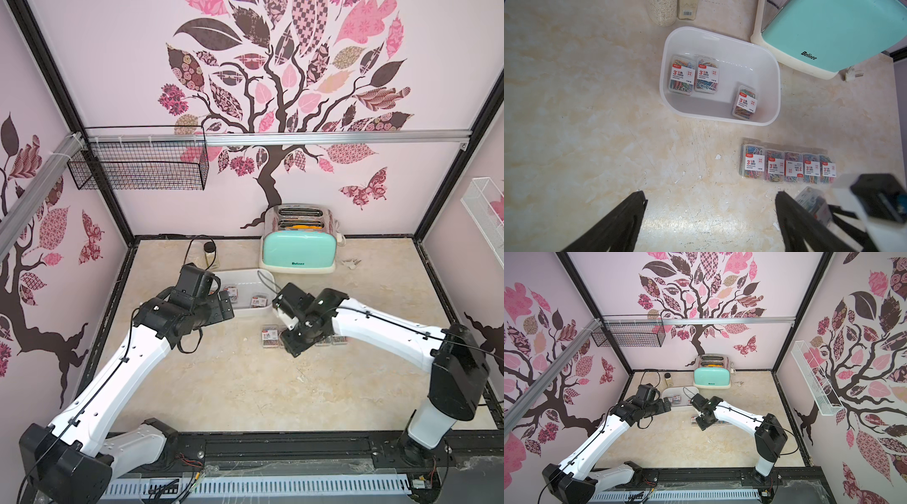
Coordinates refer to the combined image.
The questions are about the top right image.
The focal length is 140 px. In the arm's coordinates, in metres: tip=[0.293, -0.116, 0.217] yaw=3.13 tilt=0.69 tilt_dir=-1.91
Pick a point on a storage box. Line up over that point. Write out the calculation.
Storage box: pixel (777, 87)
Going straight down, the gripper lands at: (681, 166)
Offset right in the picture: about 0.193 m
Offset up in the picture: about 0.153 m
Picture right, in the arm's axes = (cos(yaw), sin(yaw)) = (cos(3.13), sin(3.13)) = (-1.000, 0.012)
Picture up, in the arm's axes = (-sin(yaw), cos(yaw)) = (-0.012, -1.000)
Move = offset right * picture right + offset up * picture up = 0.193 * (-1.000, 0.012) + 0.153 * (-0.012, -1.000) = (-0.195, -0.151) m
Target = tip + move = (0.293, -0.116) + (-0.195, -0.151) = (0.098, -0.267) m
Distance to move = sqrt((-0.195)^2 + (-0.151)^2) = 0.247 m
Lined up before the move (within 0.02 m)? 0.247 >= 0.02, so no
